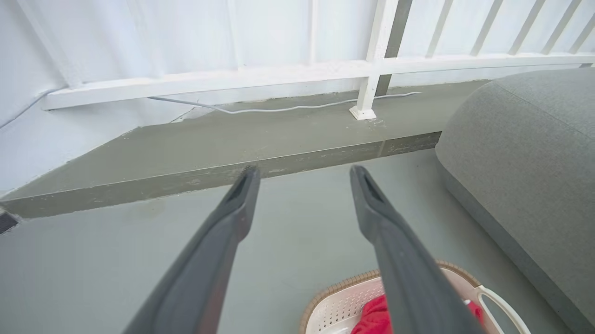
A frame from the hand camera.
Point to a white railing.
(298, 72)

Distance from camera: which is greater, point (466, 199) or the raised step located at (209, 153)?
The raised step located at (209, 153).

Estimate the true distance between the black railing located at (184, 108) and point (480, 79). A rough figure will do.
No black railing in view.

